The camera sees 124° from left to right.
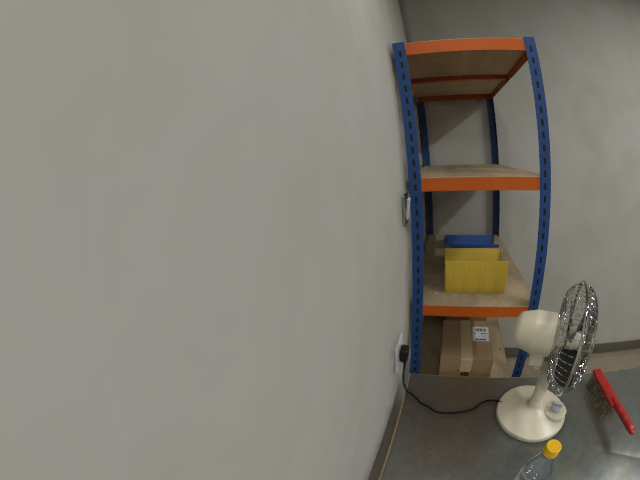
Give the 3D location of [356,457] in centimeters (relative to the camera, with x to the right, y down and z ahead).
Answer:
(6.6, 39.2, 42.9)

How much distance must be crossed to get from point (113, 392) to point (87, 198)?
0.257 feet

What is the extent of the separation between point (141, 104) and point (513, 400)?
93.0cm

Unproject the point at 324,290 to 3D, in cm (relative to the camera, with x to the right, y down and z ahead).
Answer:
(0.4, 5.0, 29.1)

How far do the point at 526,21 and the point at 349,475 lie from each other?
7.300 feet

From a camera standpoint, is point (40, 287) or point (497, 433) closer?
point (40, 287)

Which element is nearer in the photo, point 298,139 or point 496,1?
point 298,139

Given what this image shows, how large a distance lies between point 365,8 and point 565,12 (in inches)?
68.81

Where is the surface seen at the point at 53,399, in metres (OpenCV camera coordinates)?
(-0.096, 0.058, 0.064)

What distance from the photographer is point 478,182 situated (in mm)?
770

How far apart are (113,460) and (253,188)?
0.565ft

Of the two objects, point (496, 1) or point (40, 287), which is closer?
point (40, 287)

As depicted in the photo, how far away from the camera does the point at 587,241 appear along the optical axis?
1.34 m

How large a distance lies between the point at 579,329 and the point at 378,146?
1.943 feet

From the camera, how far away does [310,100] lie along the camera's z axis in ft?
0.85

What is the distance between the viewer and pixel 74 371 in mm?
75

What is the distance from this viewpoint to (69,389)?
0.07 meters

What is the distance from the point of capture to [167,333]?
0.12m

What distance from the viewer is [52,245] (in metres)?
0.07

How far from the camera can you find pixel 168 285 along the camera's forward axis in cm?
12.3

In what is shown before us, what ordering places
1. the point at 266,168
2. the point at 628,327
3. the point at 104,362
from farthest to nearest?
the point at 628,327
the point at 266,168
the point at 104,362

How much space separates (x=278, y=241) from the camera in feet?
0.70

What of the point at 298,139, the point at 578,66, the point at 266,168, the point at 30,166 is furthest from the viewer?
the point at 578,66
